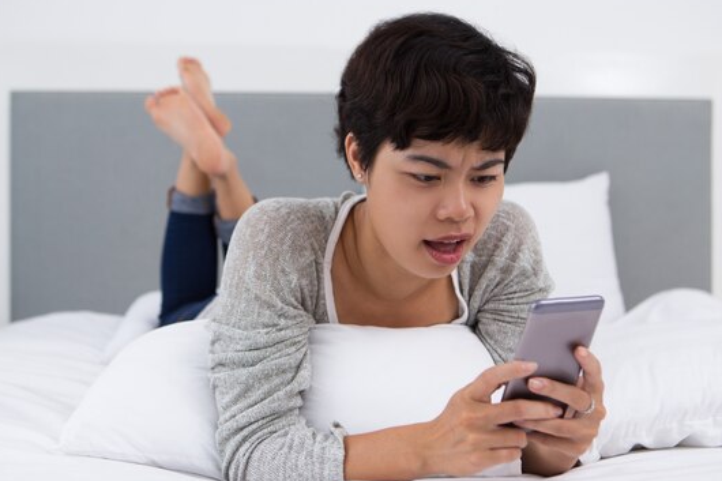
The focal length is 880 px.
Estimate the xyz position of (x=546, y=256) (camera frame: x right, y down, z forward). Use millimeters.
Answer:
(468, 41, 2227)

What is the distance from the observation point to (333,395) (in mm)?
1092

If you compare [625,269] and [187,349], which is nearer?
[187,349]

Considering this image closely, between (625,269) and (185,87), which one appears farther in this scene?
(625,269)

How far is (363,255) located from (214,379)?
0.28 m

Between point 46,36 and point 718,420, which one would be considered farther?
point 46,36

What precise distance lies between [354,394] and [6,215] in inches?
67.4

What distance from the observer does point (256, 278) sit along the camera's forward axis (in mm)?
1110

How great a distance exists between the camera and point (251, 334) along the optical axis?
3.54 feet

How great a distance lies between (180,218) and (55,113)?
28.6 inches

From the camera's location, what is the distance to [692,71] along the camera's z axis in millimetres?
2621

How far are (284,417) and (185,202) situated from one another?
3.30 ft

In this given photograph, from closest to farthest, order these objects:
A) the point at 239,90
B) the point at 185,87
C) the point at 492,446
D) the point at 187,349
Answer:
the point at 492,446, the point at 187,349, the point at 185,87, the point at 239,90

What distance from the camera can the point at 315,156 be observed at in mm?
2513

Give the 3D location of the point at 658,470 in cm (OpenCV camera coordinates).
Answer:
(36, 28, 108)

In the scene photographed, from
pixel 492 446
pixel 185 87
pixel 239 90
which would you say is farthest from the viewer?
pixel 239 90

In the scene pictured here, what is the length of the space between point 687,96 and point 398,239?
1.83 m

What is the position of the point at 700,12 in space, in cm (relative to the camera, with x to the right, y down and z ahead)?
(103, -69, 268)

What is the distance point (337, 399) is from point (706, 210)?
6.15 feet

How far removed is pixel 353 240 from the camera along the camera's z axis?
126 cm

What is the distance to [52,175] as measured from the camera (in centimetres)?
246

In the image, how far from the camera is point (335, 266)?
1.22 meters

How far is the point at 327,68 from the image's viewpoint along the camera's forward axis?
2523 mm
